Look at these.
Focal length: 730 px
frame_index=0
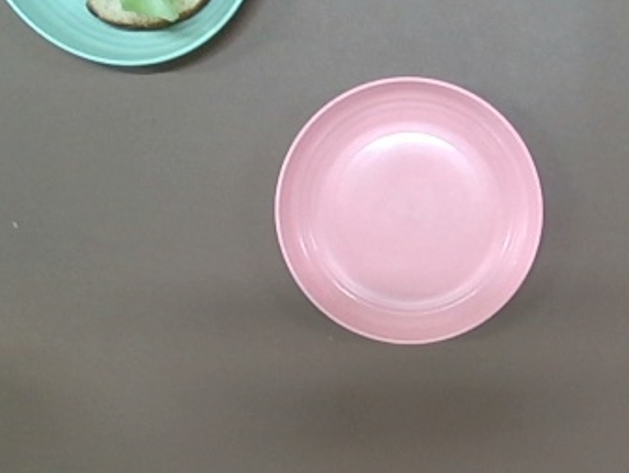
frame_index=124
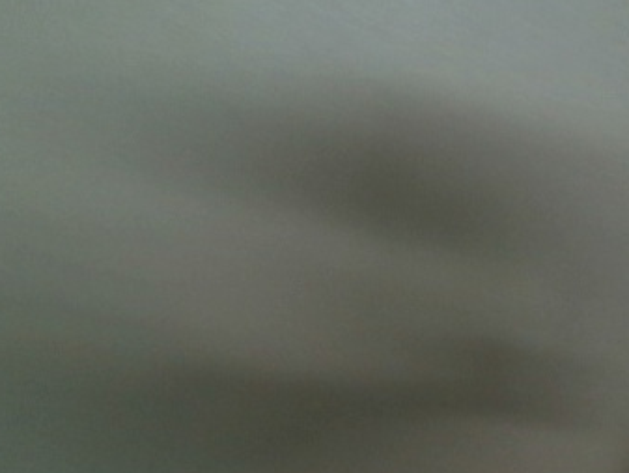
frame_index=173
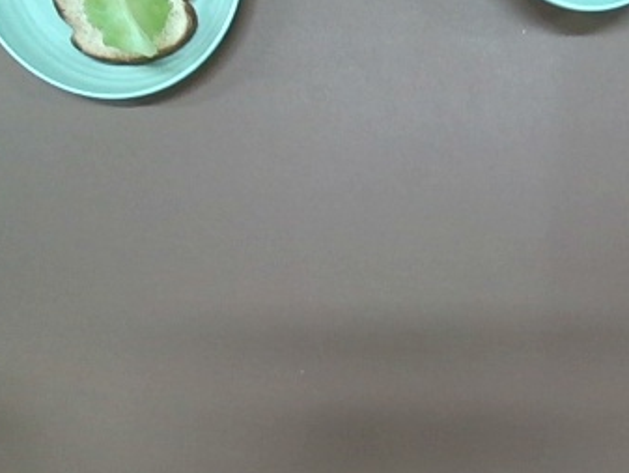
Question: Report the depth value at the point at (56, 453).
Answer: 625 mm

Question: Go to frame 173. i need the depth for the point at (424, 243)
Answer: 558 mm

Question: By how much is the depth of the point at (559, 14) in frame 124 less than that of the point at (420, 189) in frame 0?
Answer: 320 mm

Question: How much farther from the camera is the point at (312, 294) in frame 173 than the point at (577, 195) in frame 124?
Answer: 329 mm

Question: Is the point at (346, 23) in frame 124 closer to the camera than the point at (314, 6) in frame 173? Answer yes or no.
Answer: Yes

